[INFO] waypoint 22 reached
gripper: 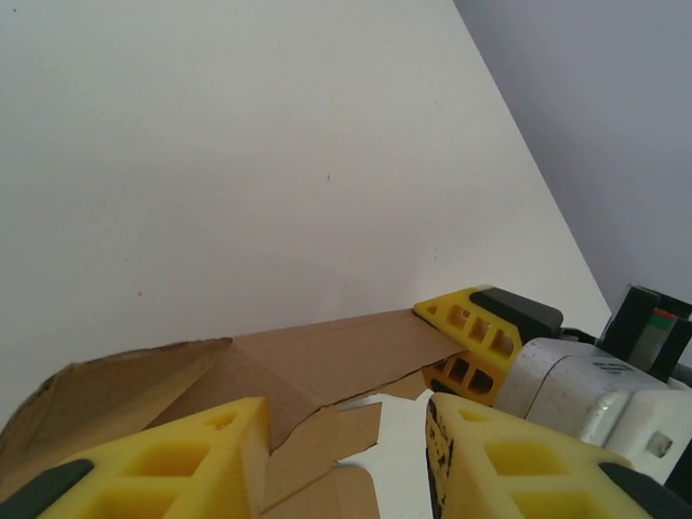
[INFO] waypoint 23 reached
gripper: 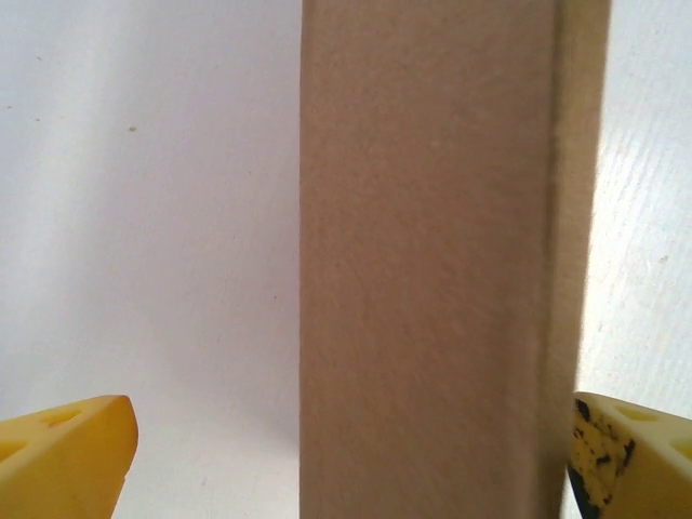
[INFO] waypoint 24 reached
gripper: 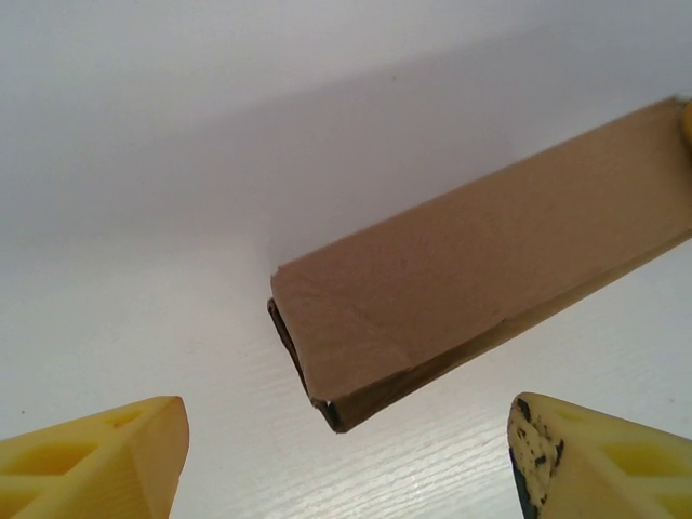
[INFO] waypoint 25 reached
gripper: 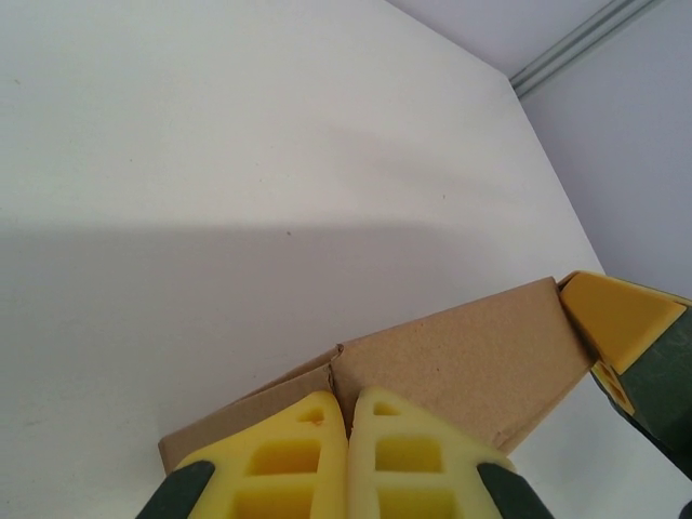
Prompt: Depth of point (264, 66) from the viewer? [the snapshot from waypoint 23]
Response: Roughly 16.1 cm

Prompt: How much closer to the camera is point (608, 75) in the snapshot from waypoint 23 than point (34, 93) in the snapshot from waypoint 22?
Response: 7.4 cm

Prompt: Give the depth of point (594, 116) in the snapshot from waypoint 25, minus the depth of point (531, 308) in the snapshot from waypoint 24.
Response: 54.0 cm

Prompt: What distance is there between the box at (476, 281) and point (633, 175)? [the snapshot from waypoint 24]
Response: Roughly 6.8 cm

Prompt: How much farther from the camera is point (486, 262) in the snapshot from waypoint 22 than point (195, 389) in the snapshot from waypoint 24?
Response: 25.7 cm

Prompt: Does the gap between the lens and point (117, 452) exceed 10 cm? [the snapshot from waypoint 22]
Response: No

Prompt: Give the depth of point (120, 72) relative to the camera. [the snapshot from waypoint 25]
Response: Roughly 20.2 cm

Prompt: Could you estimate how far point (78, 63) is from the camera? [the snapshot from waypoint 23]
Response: Roughly 15.7 cm

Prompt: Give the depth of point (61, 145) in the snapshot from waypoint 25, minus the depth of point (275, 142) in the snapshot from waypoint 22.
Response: -16.6 cm

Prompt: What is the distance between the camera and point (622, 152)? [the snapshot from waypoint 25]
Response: Roughly 63.2 cm

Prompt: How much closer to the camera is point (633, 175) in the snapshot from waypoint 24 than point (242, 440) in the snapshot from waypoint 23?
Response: 3.6 cm

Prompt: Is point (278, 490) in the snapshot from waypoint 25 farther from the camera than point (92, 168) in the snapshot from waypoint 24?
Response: No

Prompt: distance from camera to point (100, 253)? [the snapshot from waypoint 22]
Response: Roughly 24.0 cm

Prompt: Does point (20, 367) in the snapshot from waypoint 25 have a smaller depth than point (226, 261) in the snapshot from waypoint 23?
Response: Yes

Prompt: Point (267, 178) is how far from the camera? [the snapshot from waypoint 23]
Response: Roughly 16.4 cm

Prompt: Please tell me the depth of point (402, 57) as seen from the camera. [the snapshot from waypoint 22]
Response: Roughly 47.4 cm

